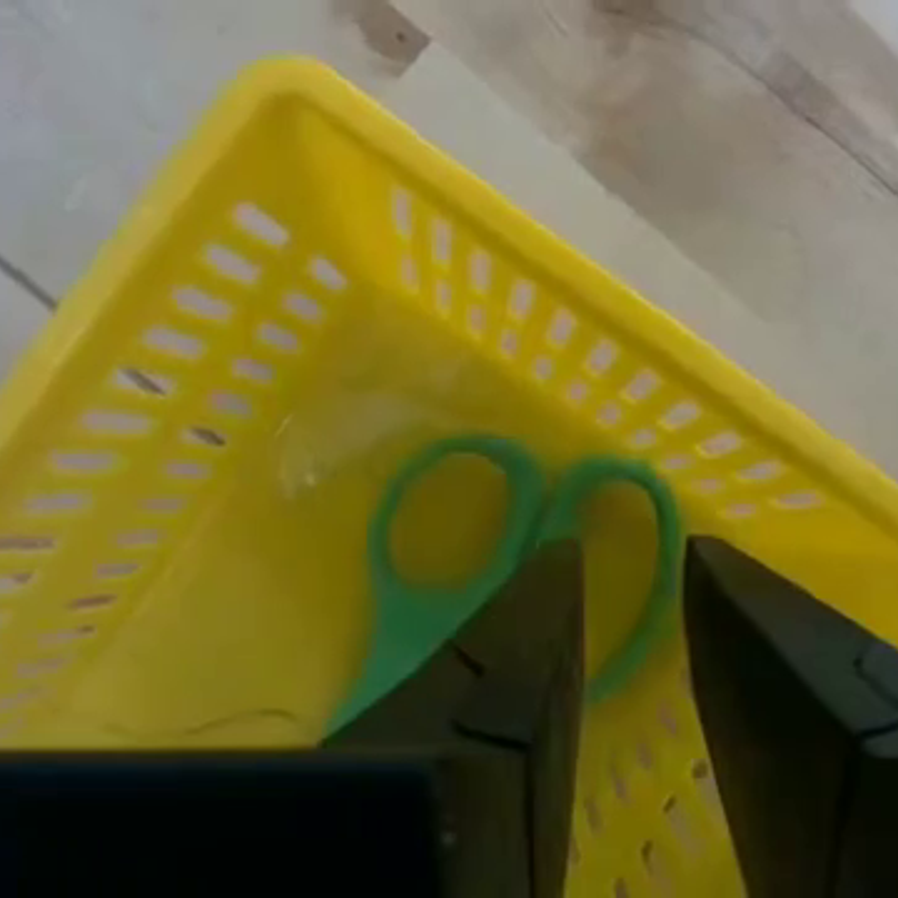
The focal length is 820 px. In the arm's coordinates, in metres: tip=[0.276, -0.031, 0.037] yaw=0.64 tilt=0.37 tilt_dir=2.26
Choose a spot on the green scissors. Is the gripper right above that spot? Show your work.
Green scissors: pixel (422, 612)
Going straight down, the gripper lands at: (631, 543)
Gap right in the picture ≈ -0.040 m
Gap up in the picture ≈ -0.014 m
Picture right, in the arm's axes = (cos(yaw), sin(yaw)) = (cos(0.64), sin(0.64)) = (0.802, 0.597)
Picture up, in the arm's axes = (-sin(yaw), cos(yaw)) = (-0.597, 0.802)
Move = gap right * picture right + gap up * picture up = -0.040 * (0.802, 0.597) + (-0.014) * (-0.597, 0.802) = (-0.024, -0.035) m
New position = tip + move = (0.276, -0.031) + (-0.024, -0.035) = (0.252, -0.066) m
Distance to move = sqrt((-0.024)^2 + (-0.035)^2) = 0.042 m
Lined up (within 0.02 m)? 0.042 >= 0.02, so no
